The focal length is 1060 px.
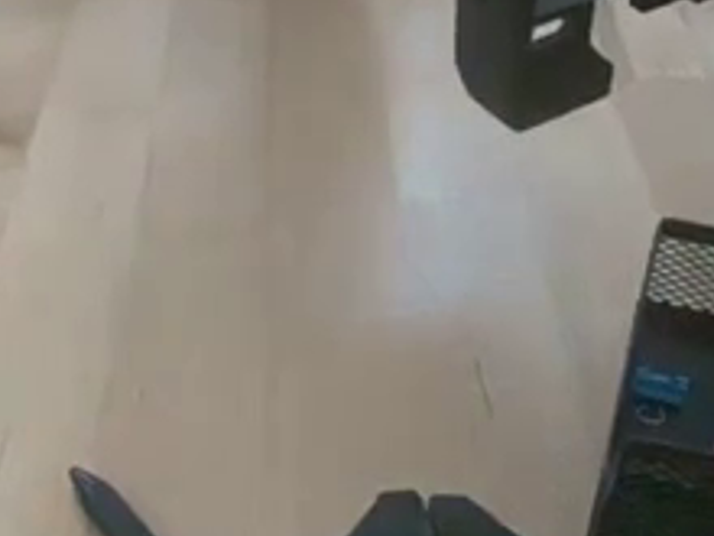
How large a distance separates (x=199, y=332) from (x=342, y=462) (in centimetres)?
7.1

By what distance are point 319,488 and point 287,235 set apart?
0.12 m

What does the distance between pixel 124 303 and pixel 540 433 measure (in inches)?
5.53

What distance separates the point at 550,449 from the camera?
0.975ft

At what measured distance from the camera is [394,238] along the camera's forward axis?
37.2 centimetres

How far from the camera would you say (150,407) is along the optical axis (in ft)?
1.01

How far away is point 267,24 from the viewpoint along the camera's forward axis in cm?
49.6

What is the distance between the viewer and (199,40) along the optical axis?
48.5cm

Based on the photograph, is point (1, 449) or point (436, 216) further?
point (436, 216)

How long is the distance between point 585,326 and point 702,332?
0.04 m

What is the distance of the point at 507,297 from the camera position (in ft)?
1.14

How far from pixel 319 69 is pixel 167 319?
0.17 meters

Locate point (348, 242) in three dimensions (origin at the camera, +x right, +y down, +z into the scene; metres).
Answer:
(-0.003, -0.008, 0.371)

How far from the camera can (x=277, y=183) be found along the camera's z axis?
39.7 cm

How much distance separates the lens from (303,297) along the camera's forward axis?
347mm

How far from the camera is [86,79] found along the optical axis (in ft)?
1.50

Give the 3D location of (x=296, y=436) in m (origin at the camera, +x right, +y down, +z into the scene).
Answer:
(-0.017, 0.049, 0.299)

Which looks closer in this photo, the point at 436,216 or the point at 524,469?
the point at 524,469

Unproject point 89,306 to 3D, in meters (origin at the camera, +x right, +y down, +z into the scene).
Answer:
(-0.087, 0.013, 0.344)
